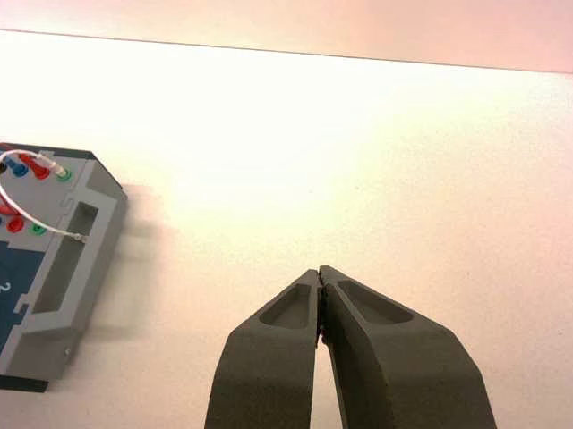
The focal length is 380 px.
pixel (521, 27) depth estimate = 46.1 cm.
pixel (550, 102) depth value = 48.7 cm.
distance from camera to pixel (166, 271) = 41.8 cm.
pixel (123, 382) depth from viewpoint = 37.1 cm.
farther of pixel (223, 239) and pixel (181, 402) = Pixel (223, 239).
